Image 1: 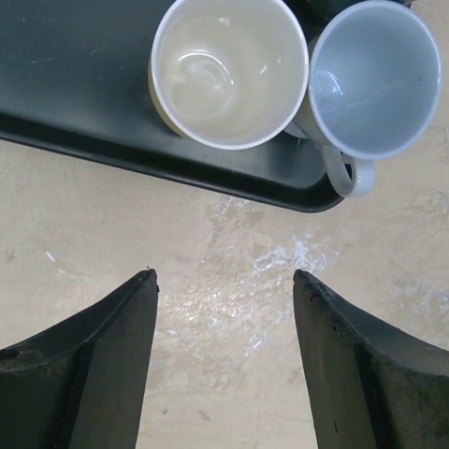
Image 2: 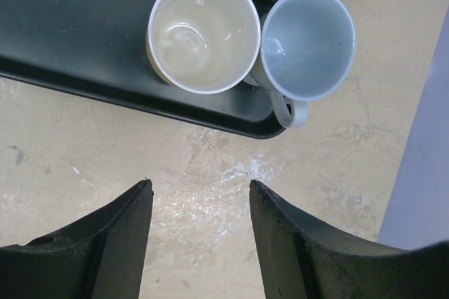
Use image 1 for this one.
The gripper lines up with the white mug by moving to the right.
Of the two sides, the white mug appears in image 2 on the right.
